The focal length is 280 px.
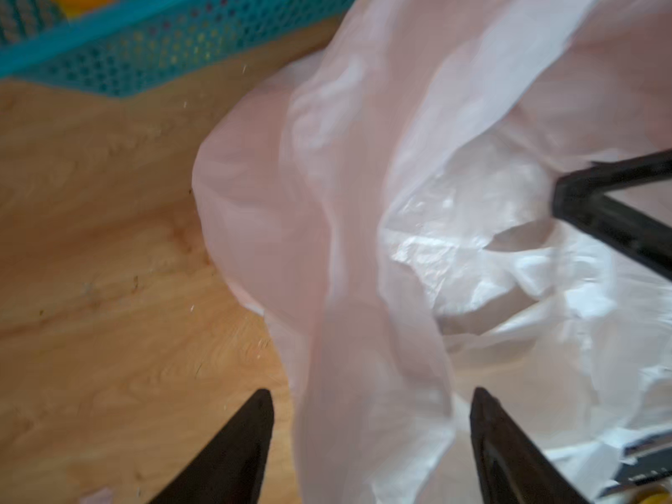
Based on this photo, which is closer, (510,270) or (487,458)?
(487,458)

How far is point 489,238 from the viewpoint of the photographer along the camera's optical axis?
0.25m

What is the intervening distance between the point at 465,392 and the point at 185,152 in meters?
0.33

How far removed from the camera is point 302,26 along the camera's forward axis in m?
0.26

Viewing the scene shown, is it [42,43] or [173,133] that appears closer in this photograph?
[42,43]

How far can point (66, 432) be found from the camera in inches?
12.44

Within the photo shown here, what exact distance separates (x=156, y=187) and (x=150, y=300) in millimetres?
102

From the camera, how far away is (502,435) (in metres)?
0.07

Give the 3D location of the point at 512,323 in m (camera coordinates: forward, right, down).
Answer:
(0.224, 0.149, 0.056)

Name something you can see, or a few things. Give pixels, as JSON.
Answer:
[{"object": "bag", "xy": [374, 349]}]

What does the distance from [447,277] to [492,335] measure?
2.30 inches

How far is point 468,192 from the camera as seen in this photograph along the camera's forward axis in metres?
0.25

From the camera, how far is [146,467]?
306mm

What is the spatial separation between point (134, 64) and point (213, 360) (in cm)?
24.6

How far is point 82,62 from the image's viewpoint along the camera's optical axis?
22.2cm

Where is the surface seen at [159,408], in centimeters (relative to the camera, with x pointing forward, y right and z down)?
(30.2, -16.8, 14.1)

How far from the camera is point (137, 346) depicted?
0.989 ft

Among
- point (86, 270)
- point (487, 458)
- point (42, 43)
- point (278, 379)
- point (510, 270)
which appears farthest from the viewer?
point (86, 270)
